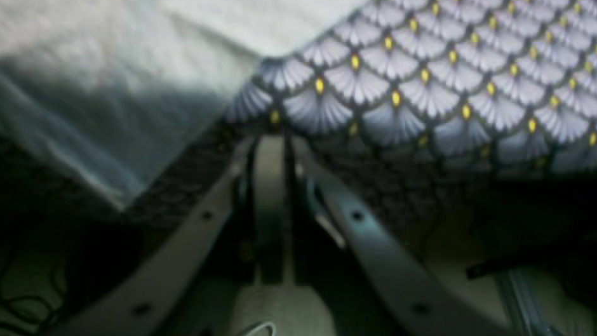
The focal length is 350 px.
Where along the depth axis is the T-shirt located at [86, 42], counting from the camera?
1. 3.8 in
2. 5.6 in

2. 5.6 in

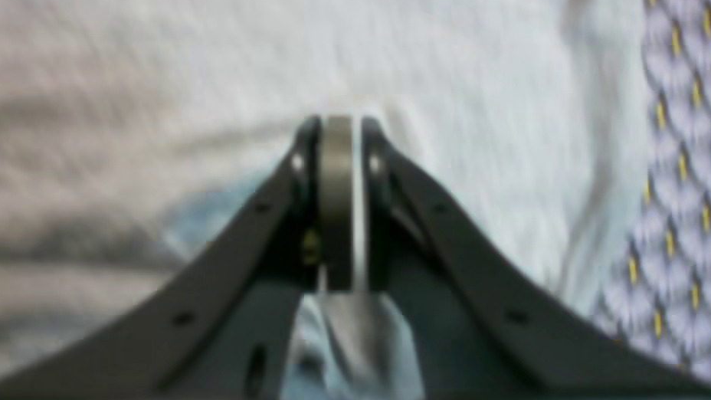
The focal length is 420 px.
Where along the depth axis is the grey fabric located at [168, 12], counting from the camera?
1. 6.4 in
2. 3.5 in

1. 6.4 in

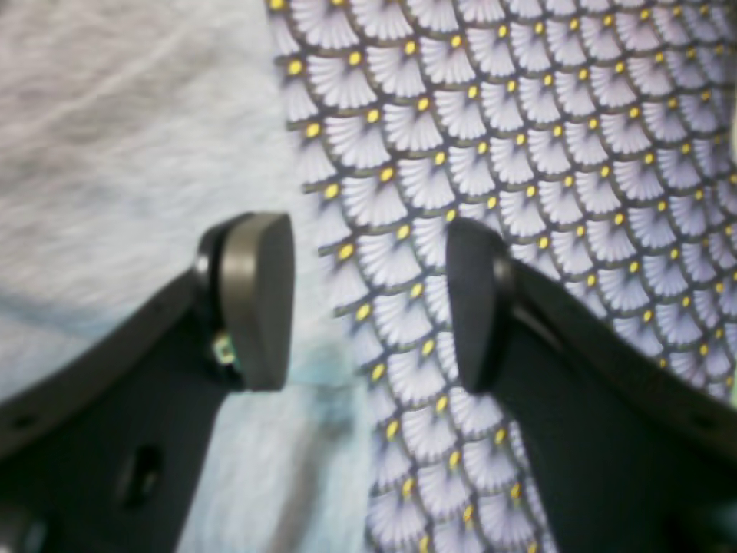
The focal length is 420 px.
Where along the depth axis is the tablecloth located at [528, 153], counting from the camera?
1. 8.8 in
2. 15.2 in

1. 8.8 in

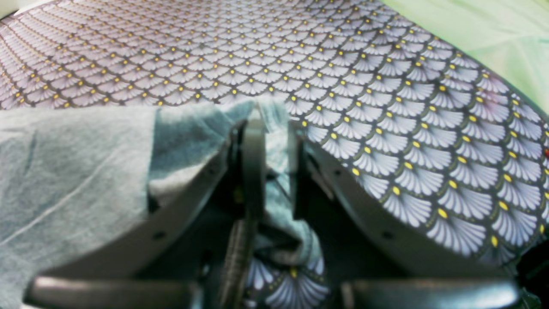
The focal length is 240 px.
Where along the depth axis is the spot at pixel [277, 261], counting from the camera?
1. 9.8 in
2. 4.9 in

2. 4.9 in

